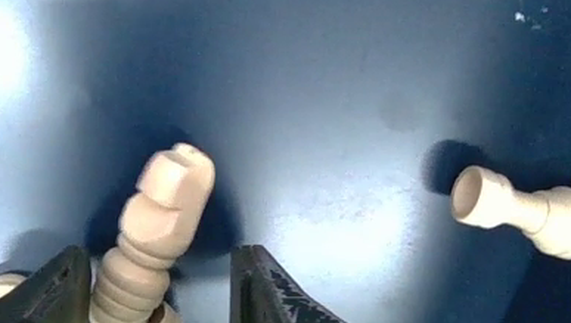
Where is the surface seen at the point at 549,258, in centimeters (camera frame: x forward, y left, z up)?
(17.0, -6.6, -2.4)

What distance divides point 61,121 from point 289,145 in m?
0.05

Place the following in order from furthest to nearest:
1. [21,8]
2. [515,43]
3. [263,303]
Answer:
[515,43] > [21,8] > [263,303]

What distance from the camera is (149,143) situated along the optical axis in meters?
0.15

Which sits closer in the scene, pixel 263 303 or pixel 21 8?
pixel 263 303

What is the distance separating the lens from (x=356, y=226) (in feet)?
0.54

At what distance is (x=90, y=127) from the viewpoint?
0.14 meters

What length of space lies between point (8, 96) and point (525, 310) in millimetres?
140

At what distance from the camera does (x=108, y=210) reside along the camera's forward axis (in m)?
0.15

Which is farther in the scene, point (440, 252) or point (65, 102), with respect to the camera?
point (440, 252)

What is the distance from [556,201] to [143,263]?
9.8 cm

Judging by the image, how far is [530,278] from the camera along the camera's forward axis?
17.5 cm

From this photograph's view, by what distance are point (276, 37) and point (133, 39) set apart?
0.107ft

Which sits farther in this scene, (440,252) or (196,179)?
(440,252)

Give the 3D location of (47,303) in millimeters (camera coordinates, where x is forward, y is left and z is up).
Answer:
(98, 38, -23)

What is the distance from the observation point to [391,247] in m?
0.17

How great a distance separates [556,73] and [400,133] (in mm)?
40

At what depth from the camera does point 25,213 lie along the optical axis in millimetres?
146

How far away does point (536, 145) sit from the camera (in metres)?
0.17

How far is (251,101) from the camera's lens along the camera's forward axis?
14.9 centimetres

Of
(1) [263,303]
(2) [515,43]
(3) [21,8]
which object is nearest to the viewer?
(1) [263,303]

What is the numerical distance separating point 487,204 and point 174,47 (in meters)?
0.08

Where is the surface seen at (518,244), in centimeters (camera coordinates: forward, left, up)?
(17.4, -6.0, -2.1)
